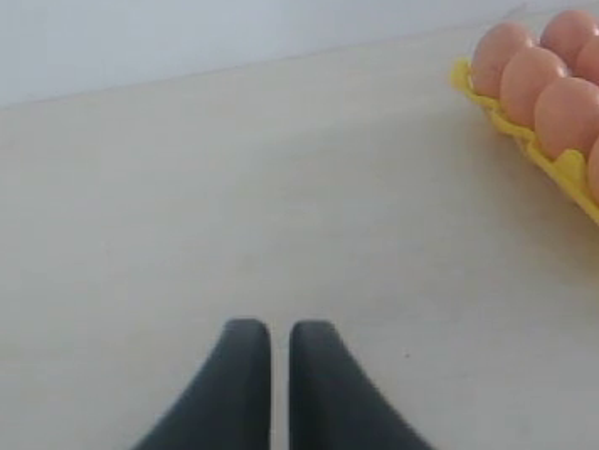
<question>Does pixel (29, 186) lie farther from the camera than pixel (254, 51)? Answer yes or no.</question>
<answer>No</answer>
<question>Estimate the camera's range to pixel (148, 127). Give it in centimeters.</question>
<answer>61.2 cm</answer>
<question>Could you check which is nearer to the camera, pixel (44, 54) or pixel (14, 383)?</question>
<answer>Pixel (14, 383)</answer>
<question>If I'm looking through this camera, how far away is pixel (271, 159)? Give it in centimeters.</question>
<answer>55.0 cm</answer>
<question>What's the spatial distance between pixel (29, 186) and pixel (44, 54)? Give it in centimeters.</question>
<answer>15.1 cm</answer>
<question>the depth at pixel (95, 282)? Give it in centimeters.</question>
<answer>45.4 cm</answer>
